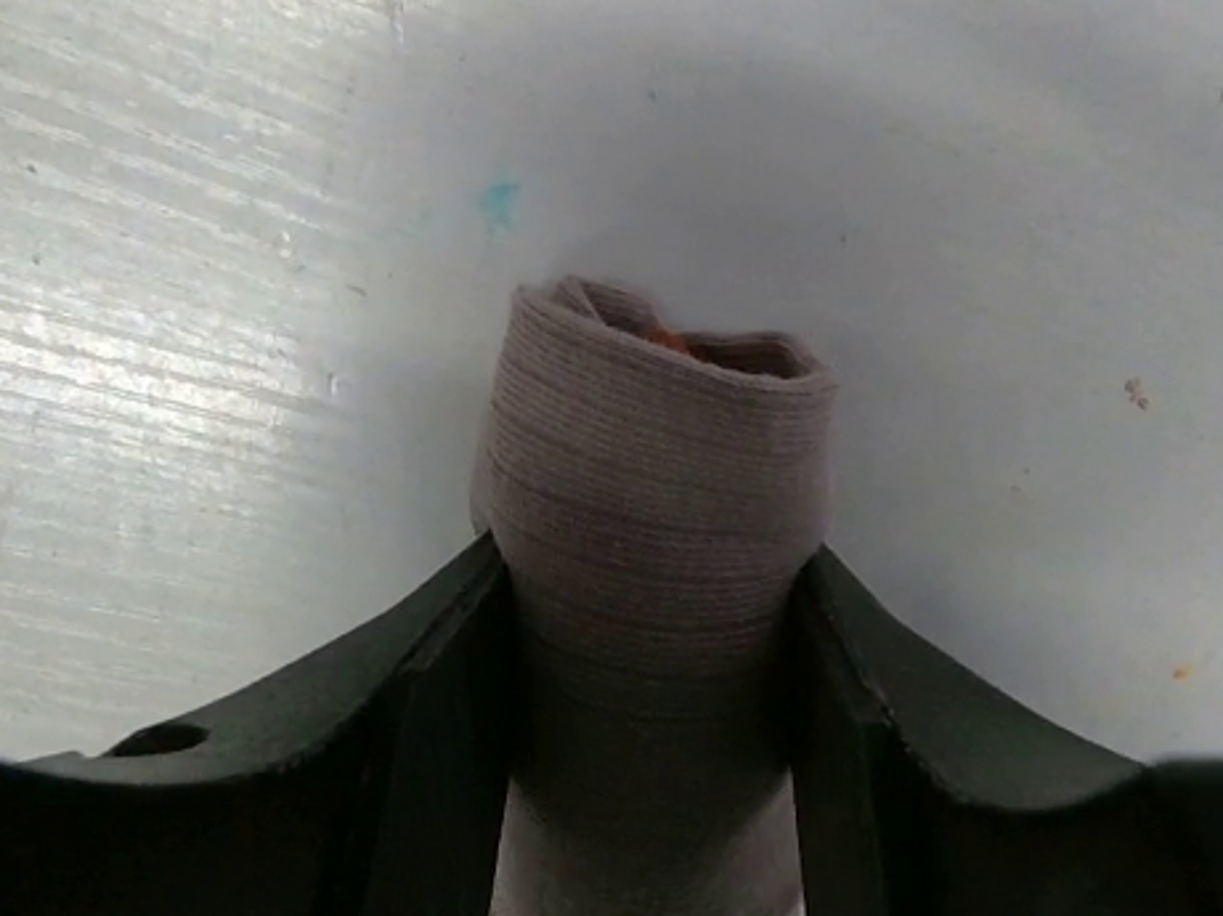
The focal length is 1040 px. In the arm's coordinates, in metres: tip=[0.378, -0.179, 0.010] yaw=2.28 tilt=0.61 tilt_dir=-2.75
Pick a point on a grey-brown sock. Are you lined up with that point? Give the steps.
Grey-brown sock: pixel (661, 503)
Spot straight below the gripper: (655, 552)
Offset right in the image ≈ -0.003 m
Offset up in the image ≈ 0.017 m
Image right, in the arm's axes = (cos(yaw), sin(yaw)) = (cos(2.28), sin(2.28)) = (-0.651, 0.759)
Image up, in the arm's axes = (-sin(yaw), cos(yaw)) = (-0.759, -0.651)
Move = offset right × image right + offset up × image up = -0.003 × (-0.651, 0.759) + 0.017 × (-0.759, -0.651) = (-0.011, -0.013) m
Goal = tip + move = (0.378, -0.179) + (-0.011, -0.013) = (0.367, -0.192) m
Length of the move = √((-0.011)² + (-0.013)²) = 0.017 m
Lined up (within 0.02 m)? 0.017 < 0.02, so yes
